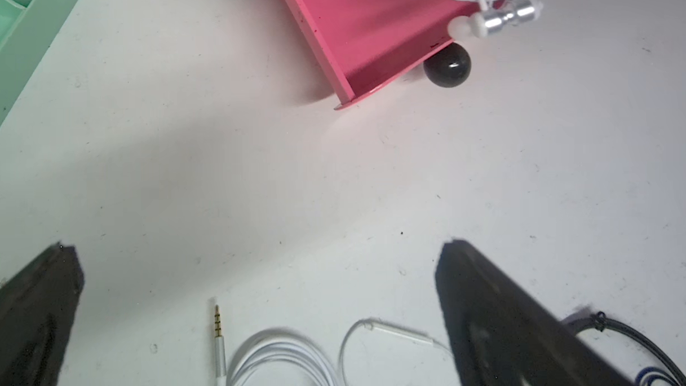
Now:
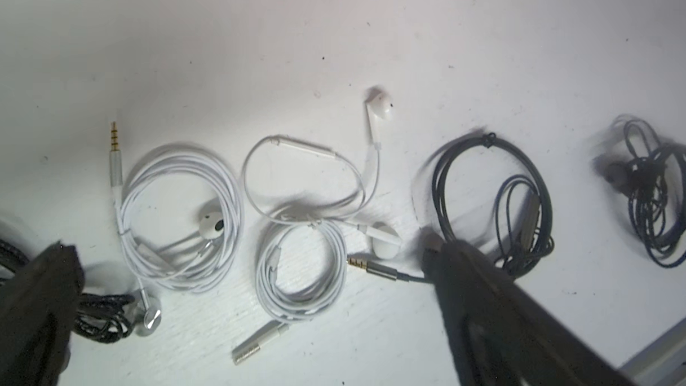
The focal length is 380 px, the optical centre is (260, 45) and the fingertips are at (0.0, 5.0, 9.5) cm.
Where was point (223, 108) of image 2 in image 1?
[314, 289]
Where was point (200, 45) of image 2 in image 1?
[288, 225]
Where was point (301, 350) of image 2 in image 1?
out of view
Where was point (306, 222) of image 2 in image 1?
out of view
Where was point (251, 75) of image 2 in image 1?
[337, 253]
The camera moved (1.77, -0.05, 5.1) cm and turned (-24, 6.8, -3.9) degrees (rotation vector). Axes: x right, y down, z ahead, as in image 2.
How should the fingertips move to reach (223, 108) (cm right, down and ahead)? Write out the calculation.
Same point in image 1: (314, 289)
Lens distortion: small
With the camera's turn undone = (314, 289) rotated by (24, -6.8, 3.9) degrees = (254, 103)
Disparity in x = 254 - 223 = 31 px
Pixels from centre = 254 - 260 = -6 px
Depth = (focal length × move right - pixels from centre × move ahead) / disparity = (380 × 1.77 - (-6) × 5.1) / 31 = (672.6 - (-30.6)) / 31 = 703.2 / 31 = 22.7 cm
Right of the camera ≈ -2.2 cm
Down from the camera ≈ 3.5 cm
Offset = (right, down, depth) - fingertips = (-2.2, 3.5, 22.7) - (0.0, 5.0, 9.5) = (-2.2, -1.5, 13.2) cm
Would the fingertips close on that exact spot? no
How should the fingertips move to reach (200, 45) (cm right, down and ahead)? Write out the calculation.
Same point in image 1: (288, 225)
Lens distortion: small
With the camera's turn undone = (288, 225) rotated by (24, -6.8, 3.9) degrees = (236, 54)
Disparity in x = 236 - 200 = 36 px
Pixels from centre = 236 - 260 = -24 px
Depth = (focal length × move right - pixels from centre × move ahead) / disparity = (380 × 1.77 - (-24) × 5.1) / 36 = (672.6 - (-122.4)) / 36 = 795 / 36 = 22.1 cm
Right of the camera = (x - centre x) × depth / focal length = (200 - 260) × 22.1 / 380 = -3.5 cm
Down from the camera = (y - centre y) × depth / focal length = (45 - 45) × 22.1 / 380 = 0.0 cm
Offset = (right, down, depth) - fingertips = (-3.5, 0.0, 22.1) - (0.0, 5.0, 9.5) = (-3.5, -5.0, 12.6) cm
Would the fingertips close on that exact spot? no
